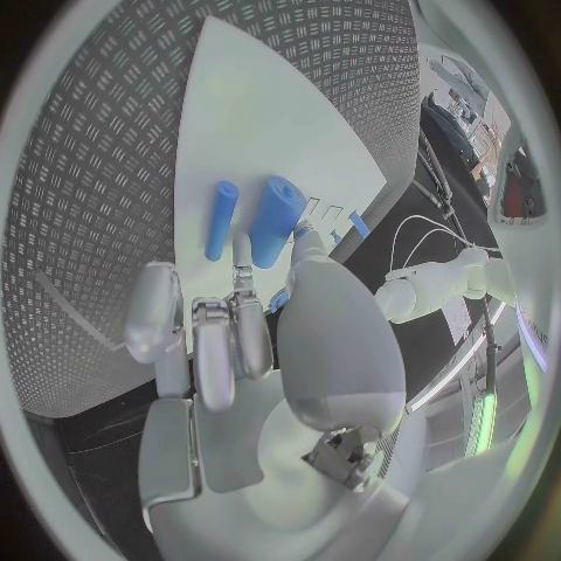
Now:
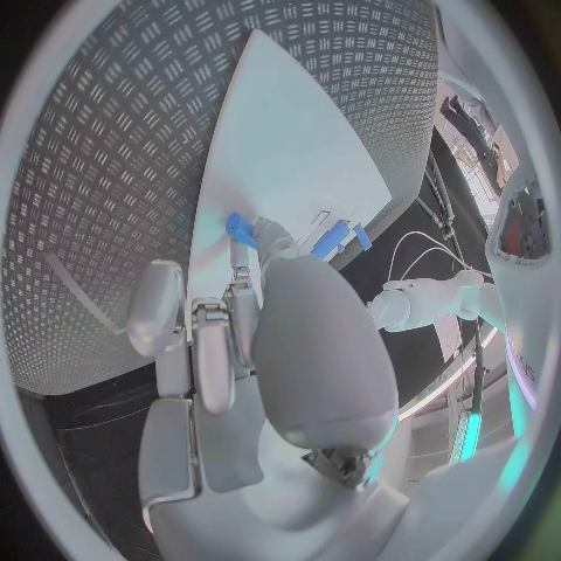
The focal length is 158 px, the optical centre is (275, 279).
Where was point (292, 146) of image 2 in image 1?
[267, 130]
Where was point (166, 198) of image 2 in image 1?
[141, 202]
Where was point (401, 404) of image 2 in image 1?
[413, 394]
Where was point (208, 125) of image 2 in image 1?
[172, 121]
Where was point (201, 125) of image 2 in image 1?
[165, 122]
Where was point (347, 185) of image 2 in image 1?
[336, 169]
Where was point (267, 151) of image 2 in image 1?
[239, 138]
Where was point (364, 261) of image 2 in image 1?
[364, 252]
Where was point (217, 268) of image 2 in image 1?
[206, 272]
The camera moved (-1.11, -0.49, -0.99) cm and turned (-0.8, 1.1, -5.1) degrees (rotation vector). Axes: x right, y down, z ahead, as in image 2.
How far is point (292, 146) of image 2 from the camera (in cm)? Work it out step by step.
Same point in image 1: (267, 130)
Lens distortion: too large to triangulate
Depth ≈ 8.9 cm
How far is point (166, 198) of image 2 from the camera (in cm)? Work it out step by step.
Same point in image 1: (141, 202)
Lens distortion: too large to triangulate
Depth ≈ 7.5 cm
